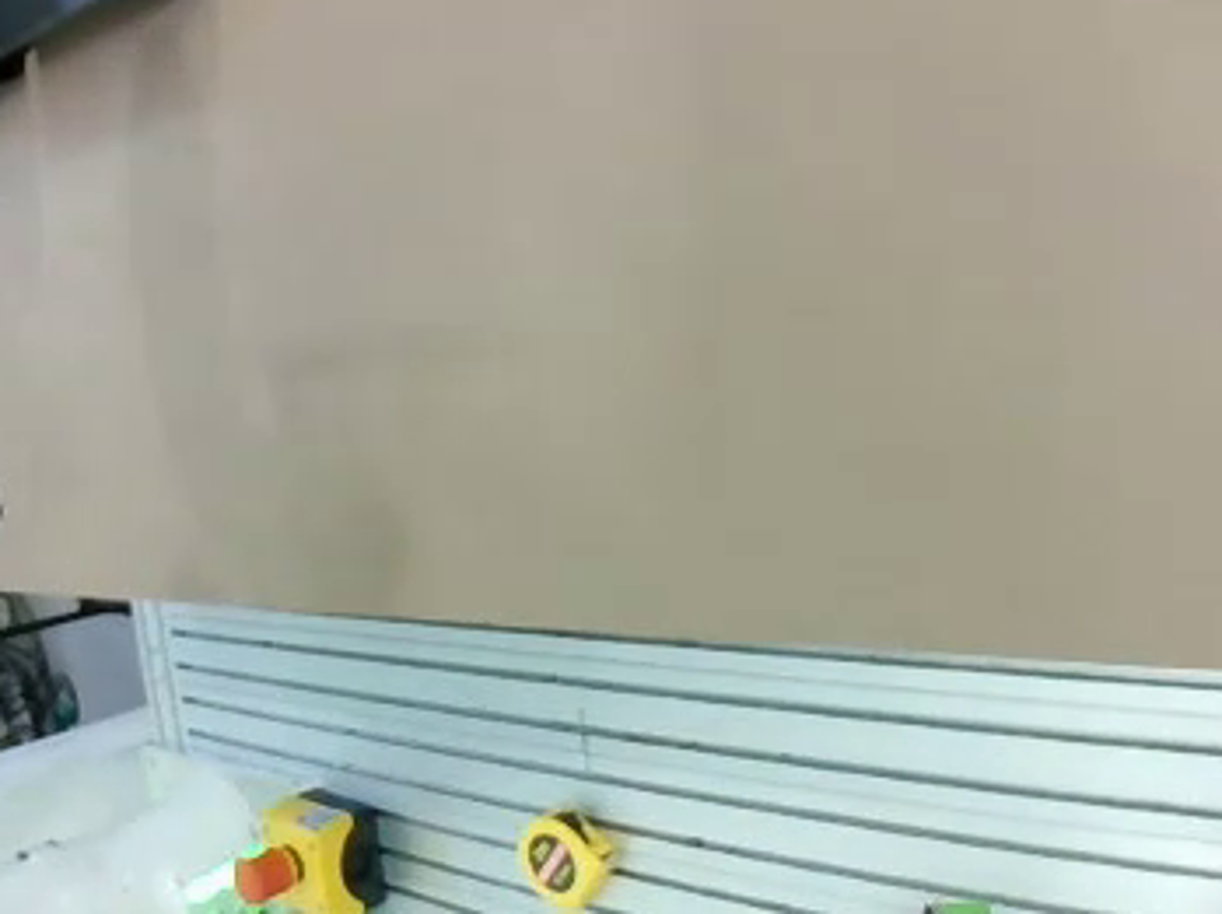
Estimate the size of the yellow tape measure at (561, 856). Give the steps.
Real span ≈ 5.8 cm
Edge pixels: (527, 827), (596, 886)
Span in pixels = √((596 − 527)² + (886 − 827)²) = 91 px
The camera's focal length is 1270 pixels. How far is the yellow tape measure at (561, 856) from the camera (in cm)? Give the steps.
Distance = focal length × real span / span in pixels = 1270 × 5.8 / 91 = 80.9 cm
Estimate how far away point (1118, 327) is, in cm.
38.0
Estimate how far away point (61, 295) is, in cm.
80.8
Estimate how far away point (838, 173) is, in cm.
43.3
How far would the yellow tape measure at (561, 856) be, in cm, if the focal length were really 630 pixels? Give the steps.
Distance = focal length × real span / span in pixels = 630 × 5.8 / 91 = 40.2 cm
